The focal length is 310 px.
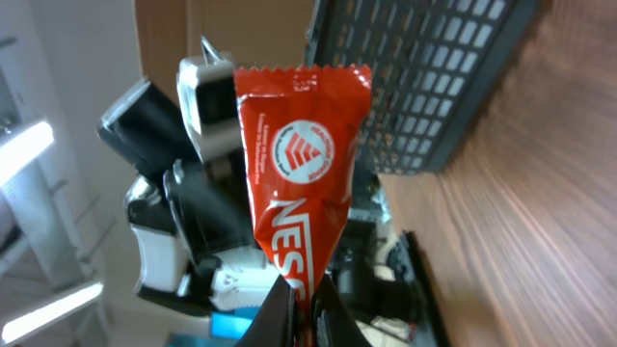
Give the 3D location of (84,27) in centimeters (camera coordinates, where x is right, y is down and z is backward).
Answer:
(-167.8, -110.1, -234.8)

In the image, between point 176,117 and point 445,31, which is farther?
point 445,31

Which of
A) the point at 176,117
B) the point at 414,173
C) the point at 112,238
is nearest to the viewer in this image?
the point at 176,117

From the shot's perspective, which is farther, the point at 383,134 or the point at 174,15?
the point at 174,15

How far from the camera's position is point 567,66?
1.082ft

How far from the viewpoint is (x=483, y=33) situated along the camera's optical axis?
41.0 centimetres

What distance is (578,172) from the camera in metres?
0.296

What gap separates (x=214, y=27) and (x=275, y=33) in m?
0.174

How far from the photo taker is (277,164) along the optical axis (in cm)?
7.7

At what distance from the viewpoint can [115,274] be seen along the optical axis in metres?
3.485

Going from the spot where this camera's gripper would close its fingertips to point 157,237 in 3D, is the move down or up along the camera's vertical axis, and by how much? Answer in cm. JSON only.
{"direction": "down", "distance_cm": 4.2}

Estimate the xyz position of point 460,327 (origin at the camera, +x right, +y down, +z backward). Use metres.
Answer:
(0.213, 0.213, -0.427)

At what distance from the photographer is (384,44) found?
1.377ft

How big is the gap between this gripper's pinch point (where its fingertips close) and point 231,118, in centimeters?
16.9

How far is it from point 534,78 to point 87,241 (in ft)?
12.362

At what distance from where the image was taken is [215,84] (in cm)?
21.6

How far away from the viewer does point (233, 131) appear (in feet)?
0.781

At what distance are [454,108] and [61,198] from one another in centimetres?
328.9

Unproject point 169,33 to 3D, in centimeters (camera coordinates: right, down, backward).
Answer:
(-39.4, -40.3, -89.8)

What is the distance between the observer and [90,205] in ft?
10.218

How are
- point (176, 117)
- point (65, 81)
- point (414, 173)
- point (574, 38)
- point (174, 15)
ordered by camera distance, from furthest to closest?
1. point (65, 81)
2. point (174, 15)
3. point (414, 173)
4. point (574, 38)
5. point (176, 117)

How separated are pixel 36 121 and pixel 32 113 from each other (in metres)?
0.451

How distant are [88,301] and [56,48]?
80.04 inches

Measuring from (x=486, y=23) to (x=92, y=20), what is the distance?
2828mm

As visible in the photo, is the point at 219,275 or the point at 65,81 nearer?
the point at 219,275

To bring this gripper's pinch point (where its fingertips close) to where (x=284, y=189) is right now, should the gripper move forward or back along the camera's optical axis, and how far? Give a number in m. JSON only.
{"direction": "back", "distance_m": 0.018}

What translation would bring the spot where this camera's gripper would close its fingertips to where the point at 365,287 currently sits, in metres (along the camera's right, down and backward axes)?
(0.091, 0.139, -0.376)
